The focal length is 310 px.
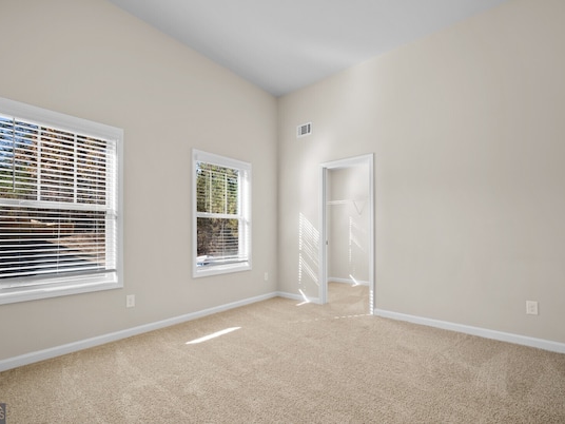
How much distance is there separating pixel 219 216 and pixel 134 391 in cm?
244

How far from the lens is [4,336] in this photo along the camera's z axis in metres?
2.44

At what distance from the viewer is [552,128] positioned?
9.39ft

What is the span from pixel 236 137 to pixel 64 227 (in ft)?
7.97

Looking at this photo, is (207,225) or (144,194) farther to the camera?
(207,225)

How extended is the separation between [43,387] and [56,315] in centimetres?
68

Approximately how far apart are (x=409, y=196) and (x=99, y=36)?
3.70 m

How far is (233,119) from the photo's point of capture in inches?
175

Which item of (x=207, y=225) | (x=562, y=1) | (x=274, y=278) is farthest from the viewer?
(x=274, y=278)

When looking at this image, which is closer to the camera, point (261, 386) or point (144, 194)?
point (261, 386)

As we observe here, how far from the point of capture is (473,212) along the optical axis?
3.30 m

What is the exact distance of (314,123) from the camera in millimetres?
4707

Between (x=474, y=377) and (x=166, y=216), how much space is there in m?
3.25

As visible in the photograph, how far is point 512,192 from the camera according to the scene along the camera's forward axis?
10.1 ft

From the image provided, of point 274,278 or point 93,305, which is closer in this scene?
point 93,305

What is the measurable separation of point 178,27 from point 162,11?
0.29 metres

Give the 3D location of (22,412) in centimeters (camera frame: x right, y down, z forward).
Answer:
(-157, 122, 189)

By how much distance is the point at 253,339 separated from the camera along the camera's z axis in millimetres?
3172

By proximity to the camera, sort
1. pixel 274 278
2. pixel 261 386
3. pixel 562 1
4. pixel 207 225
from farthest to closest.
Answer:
pixel 274 278, pixel 207 225, pixel 562 1, pixel 261 386

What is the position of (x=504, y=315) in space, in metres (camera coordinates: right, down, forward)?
(2.18, 1.02, 3.10)

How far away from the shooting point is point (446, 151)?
349cm

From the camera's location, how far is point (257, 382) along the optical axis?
90.2 inches

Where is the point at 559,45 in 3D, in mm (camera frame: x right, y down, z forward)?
(2493, -1496, 2850)
